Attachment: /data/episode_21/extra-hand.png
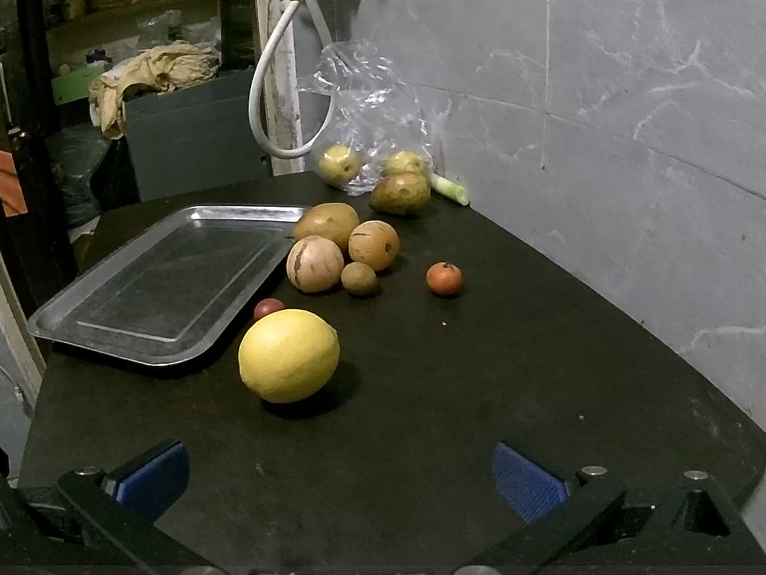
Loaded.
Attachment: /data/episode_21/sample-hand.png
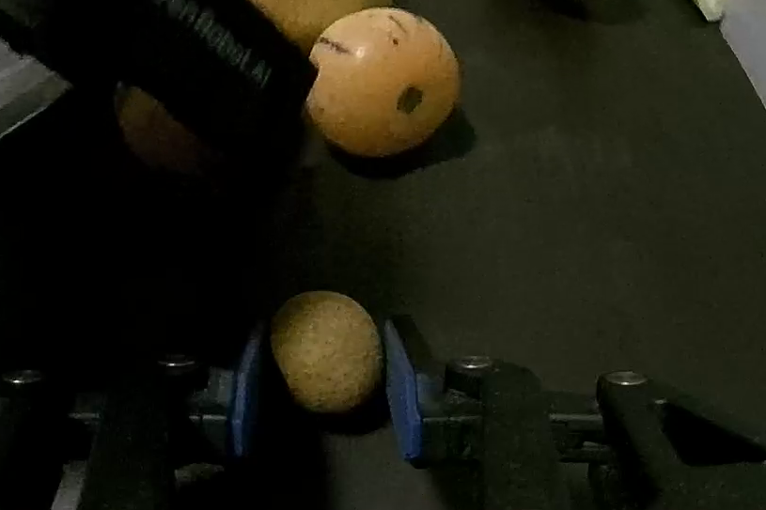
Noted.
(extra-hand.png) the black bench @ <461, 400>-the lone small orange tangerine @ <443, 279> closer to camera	the black bench
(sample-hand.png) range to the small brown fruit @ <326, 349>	14 cm
